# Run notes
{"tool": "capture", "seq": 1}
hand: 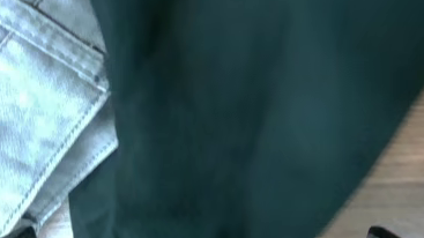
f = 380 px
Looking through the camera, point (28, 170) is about 13 cm away.
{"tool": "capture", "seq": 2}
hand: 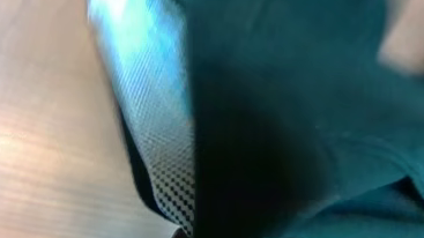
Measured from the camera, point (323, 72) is 43 cm away.
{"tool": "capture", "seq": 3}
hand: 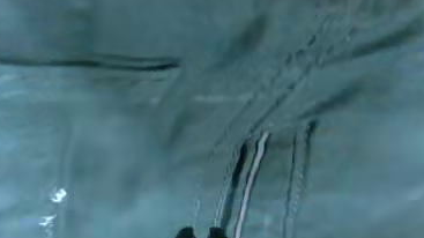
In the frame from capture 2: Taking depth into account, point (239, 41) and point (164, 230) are 20 cm apart.
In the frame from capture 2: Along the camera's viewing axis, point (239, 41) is 36 cm out.
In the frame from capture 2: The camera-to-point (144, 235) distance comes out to 36 cm.
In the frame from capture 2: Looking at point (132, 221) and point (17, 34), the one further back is point (132, 221).
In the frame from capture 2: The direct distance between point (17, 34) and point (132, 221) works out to 19 cm.
